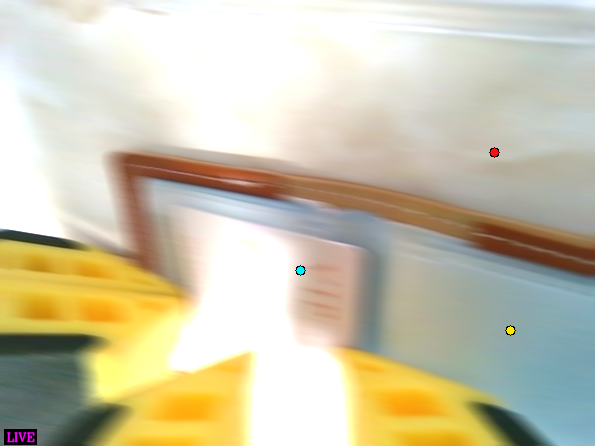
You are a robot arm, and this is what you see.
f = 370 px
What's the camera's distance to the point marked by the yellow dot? 7.6cm
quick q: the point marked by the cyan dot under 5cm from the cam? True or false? false
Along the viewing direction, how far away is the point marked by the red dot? 6.7cm
